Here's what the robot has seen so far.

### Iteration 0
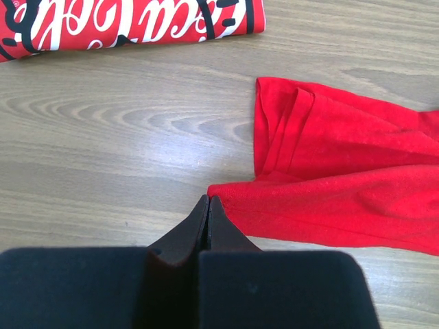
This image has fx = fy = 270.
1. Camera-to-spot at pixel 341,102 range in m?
0.270 m
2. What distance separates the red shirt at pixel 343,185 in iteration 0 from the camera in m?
0.255 m

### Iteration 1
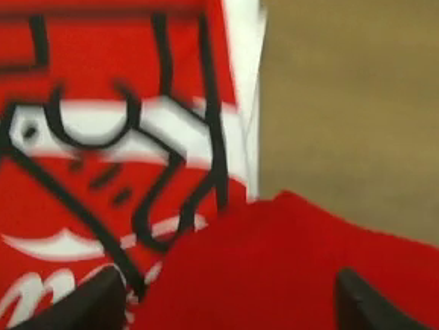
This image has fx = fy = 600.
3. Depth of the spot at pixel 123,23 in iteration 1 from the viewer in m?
0.294 m
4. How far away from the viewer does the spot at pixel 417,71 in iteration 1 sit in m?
0.329 m
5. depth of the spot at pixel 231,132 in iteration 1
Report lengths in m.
0.284 m
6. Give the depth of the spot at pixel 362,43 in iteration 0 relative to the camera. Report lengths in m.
0.276 m
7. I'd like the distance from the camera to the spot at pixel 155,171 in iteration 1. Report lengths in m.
0.274 m
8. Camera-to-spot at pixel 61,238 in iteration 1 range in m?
0.256 m
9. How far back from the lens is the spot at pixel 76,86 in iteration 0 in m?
0.270 m
